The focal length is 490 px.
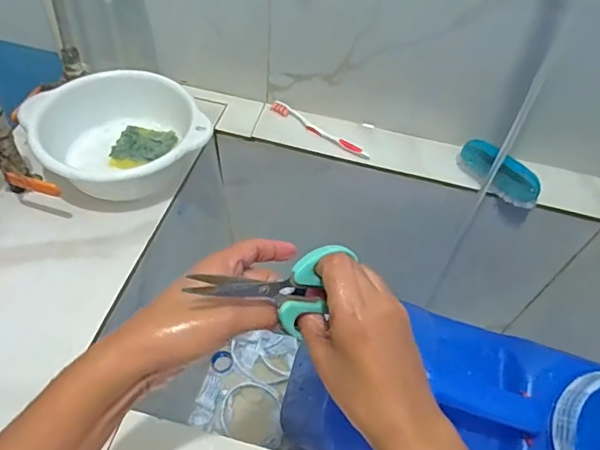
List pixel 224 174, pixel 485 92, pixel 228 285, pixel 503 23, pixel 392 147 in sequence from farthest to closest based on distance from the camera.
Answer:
1. pixel 224 174
2. pixel 392 147
3. pixel 485 92
4. pixel 503 23
5. pixel 228 285

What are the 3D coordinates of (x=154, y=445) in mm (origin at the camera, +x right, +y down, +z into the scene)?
(-135, 205, 462)

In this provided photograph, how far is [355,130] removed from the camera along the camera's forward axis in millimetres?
744

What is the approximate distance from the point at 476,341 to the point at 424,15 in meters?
0.409

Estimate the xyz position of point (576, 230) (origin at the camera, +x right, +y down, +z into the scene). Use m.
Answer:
(0.410, 0.008, 0.720)

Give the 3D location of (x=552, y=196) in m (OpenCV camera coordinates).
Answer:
(0.364, -0.042, 0.703)

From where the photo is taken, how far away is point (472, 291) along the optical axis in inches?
33.25

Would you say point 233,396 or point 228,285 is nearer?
point 228,285

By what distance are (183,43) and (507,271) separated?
0.629 meters

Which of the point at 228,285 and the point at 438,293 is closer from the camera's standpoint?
the point at 228,285

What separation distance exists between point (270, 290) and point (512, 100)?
50.2 centimetres

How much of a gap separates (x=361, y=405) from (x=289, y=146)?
1.594 feet

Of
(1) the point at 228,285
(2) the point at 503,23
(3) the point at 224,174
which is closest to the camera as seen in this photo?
(1) the point at 228,285

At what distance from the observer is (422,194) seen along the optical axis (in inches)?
29.82

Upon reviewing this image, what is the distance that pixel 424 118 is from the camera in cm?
71.8

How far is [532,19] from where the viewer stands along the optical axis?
1.915ft

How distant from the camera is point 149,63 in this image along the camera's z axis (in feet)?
2.448

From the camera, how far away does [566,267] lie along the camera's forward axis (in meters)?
0.767

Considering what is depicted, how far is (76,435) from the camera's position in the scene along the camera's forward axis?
0.931 ft

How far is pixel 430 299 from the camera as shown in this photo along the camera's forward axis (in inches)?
33.33

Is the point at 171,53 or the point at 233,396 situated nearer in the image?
the point at 171,53

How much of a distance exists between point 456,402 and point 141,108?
0.549 m

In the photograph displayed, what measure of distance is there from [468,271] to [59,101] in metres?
0.660
